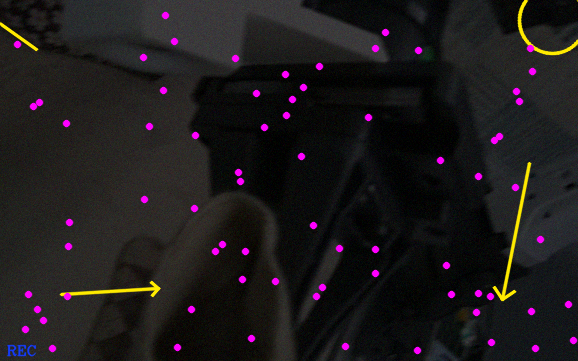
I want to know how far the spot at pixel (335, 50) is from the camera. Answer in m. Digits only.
0.14

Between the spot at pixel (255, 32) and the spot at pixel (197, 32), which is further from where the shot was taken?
spot at pixel (255, 32)

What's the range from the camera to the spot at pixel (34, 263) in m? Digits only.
0.37

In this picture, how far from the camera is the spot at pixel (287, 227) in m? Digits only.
0.15

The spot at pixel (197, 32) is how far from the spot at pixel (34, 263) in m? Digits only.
0.34

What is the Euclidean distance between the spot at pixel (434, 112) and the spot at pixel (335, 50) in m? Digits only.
0.04

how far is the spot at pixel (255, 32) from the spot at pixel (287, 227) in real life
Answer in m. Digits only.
0.06

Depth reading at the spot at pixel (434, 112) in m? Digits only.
0.15

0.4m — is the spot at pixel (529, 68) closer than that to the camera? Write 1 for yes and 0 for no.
0

